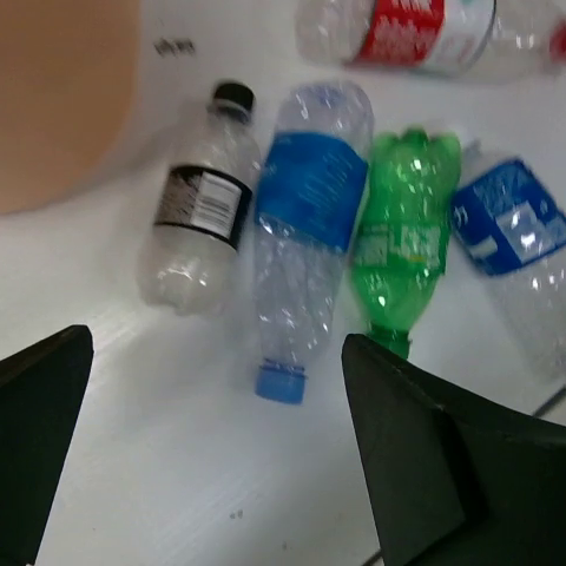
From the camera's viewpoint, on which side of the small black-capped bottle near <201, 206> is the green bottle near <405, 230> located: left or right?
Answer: Right
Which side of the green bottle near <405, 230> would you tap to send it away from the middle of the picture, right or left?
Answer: Left
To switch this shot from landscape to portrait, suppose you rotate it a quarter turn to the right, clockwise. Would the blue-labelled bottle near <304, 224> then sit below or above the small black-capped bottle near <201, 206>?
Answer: Below
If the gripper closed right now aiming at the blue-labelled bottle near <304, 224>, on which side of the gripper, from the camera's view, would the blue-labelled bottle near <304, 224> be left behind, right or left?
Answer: Right
